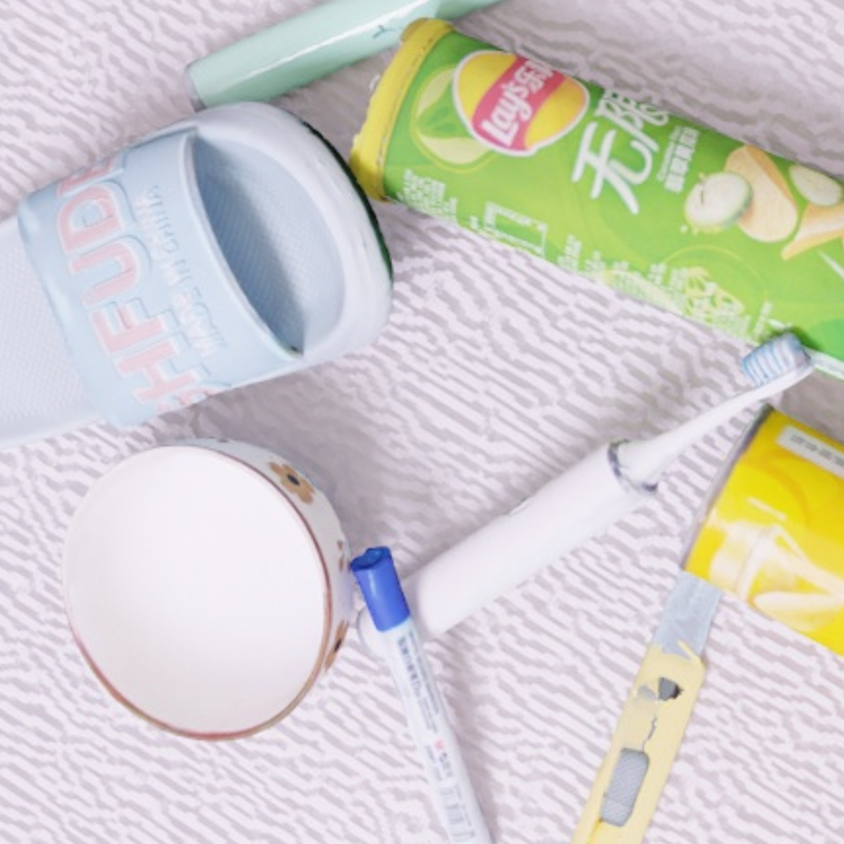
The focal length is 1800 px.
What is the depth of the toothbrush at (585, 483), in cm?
66.1
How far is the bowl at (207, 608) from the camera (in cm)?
69.2
